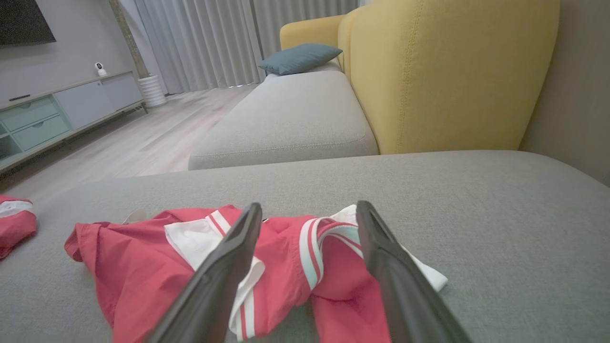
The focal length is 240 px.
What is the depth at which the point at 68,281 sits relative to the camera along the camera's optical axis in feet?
0.915

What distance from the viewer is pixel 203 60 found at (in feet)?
11.401

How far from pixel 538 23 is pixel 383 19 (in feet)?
1.047

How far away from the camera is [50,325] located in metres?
0.236

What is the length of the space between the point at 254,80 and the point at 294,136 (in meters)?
3.389

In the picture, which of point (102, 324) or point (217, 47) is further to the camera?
point (217, 47)

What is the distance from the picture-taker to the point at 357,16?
3.587ft

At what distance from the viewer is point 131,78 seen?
8.564 feet

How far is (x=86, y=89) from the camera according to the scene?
2.078 meters

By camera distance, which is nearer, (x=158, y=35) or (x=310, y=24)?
(x=310, y=24)

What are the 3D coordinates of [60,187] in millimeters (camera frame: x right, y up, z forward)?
(-1552, 20, 1420)

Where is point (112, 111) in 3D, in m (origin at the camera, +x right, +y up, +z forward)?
(-1.994, 0.814, 2.354)

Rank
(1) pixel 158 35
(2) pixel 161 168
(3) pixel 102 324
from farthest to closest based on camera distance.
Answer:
(1) pixel 158 35, (2) pixel 161 168, (3) pixel 102 324

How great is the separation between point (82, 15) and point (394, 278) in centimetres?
379.5

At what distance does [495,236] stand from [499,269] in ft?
0.151

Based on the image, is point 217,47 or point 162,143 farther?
point 217,47

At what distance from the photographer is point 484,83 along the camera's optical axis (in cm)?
45.3

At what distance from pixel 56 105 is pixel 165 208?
2.439m

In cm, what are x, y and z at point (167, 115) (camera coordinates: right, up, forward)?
(-155.5, 84.7, 261.3)

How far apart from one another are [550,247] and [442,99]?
1.148 ft

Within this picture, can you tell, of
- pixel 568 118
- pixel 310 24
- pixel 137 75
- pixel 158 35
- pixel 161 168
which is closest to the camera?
pixel 568 118

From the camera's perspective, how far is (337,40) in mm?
2416

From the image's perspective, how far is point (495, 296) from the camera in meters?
0.203
